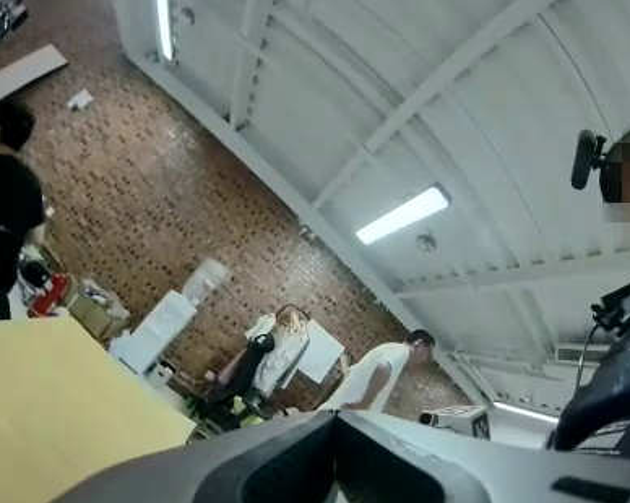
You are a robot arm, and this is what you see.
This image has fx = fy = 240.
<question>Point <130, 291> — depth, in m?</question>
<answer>2.30 m</answer>
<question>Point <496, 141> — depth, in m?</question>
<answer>1.43 m</answer>
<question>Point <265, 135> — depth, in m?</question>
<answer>3.12 m</answer>
